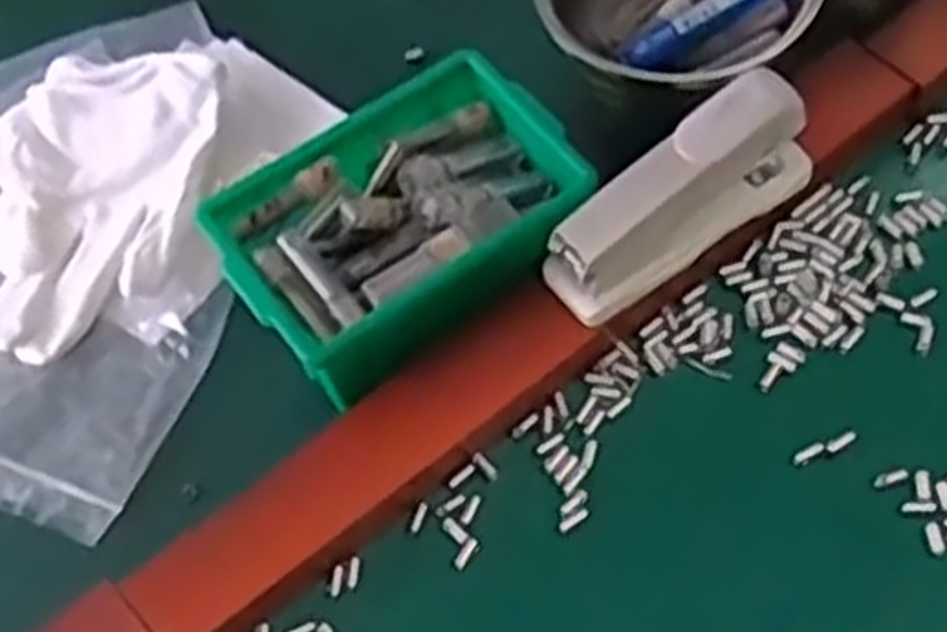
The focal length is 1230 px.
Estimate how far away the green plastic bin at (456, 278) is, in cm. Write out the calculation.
Endpoints: (256, 321), (544, 106)
Actual size ~ 15.5 cm
Size in the image = sqrt((544 - 256)**2 + (321 - 106)**2) = 359 px
Distance from the camera = focal length * actual size / size in the image = 1230 * 15.5 / 359 = 53.1 cm
